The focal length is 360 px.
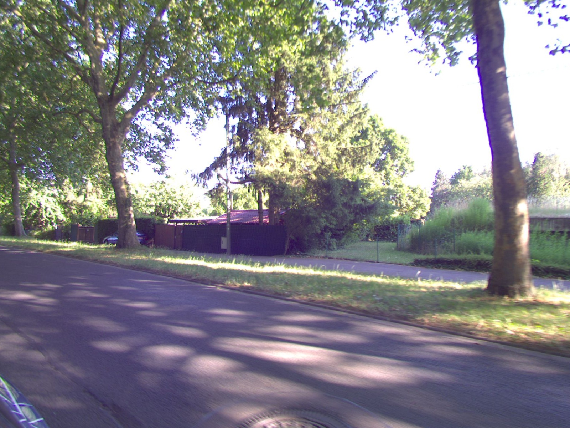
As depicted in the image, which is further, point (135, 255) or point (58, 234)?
point (58, 234)

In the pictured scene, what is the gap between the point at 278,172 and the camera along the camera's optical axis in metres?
16.5

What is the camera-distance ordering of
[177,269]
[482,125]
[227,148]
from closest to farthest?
[482,125] → [177,269] → [227,148]

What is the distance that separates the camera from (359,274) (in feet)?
34.5

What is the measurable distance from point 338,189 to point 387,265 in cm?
370

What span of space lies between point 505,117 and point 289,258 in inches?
496

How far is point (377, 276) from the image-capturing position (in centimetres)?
1012

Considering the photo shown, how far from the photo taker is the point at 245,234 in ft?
65.9

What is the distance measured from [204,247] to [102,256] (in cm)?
910

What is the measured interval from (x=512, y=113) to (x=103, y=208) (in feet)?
139

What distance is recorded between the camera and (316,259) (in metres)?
16.8

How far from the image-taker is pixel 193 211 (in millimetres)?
33313

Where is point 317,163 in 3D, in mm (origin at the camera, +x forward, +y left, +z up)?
(19269, -1778, 2650)

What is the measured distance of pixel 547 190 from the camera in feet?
168

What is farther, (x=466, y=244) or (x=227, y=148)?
(x=227, y=148)

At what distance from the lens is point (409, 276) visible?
11.0m

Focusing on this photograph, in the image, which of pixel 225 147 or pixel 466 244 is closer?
pixel 466 244

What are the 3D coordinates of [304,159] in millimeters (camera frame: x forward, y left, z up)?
(18542, -997, 2766)

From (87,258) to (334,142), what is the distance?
1248 centimetres

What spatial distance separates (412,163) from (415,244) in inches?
804

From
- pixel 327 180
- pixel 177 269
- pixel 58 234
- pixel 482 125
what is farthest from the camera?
pixel 58 234

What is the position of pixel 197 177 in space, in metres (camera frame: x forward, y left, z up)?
(21.15, 5.21, 2.10)

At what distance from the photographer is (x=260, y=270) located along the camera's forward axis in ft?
35.5
